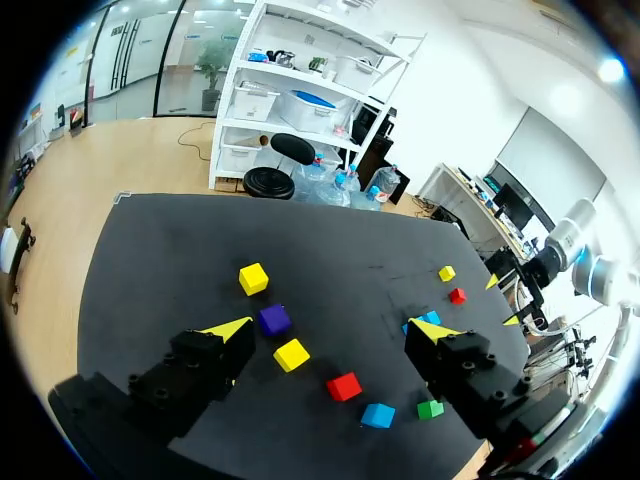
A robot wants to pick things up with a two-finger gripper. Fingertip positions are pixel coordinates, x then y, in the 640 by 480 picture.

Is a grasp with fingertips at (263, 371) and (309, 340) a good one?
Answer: Yes

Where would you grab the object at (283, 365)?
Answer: [[272, 344], [302, 371]]

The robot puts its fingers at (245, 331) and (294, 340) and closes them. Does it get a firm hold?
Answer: No

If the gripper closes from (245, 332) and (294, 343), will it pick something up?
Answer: No

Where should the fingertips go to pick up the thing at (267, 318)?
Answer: [[248, 317], [295, 327]]

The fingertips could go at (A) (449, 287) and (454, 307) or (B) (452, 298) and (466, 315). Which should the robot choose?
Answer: A

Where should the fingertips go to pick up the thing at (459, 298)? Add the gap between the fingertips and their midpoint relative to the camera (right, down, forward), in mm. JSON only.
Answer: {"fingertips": [[449, 289], [460, 307]], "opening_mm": 60, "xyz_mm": [324, 140, 463]}

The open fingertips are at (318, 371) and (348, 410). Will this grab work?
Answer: Yes

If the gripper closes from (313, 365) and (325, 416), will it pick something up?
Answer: No

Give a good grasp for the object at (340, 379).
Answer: [[318, 395], [357, 376]]

